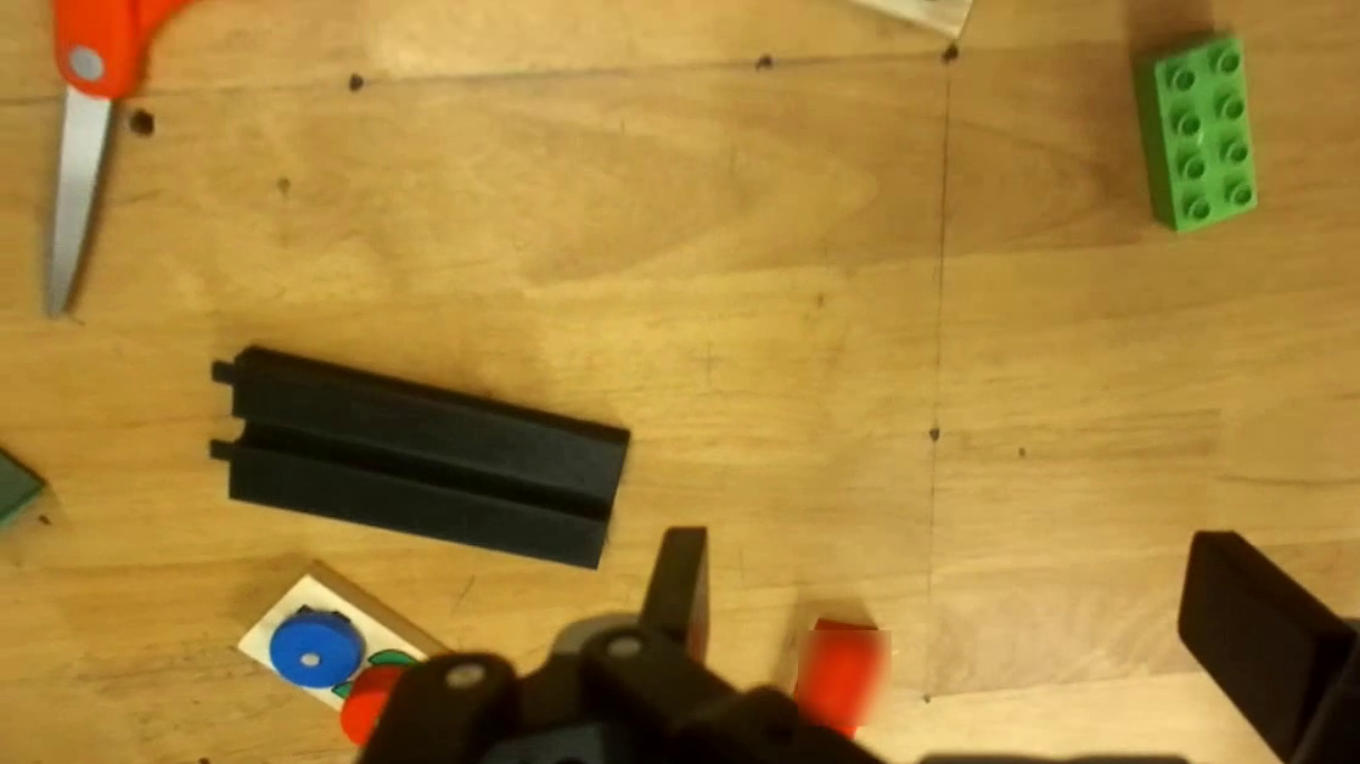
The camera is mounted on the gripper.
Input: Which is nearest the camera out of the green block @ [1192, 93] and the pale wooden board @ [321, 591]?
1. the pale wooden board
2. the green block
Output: 2.
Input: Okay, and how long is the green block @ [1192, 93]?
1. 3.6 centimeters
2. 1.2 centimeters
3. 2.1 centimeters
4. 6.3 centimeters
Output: 4.
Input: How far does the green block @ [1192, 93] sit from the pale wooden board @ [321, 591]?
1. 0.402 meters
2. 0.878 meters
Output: 1.
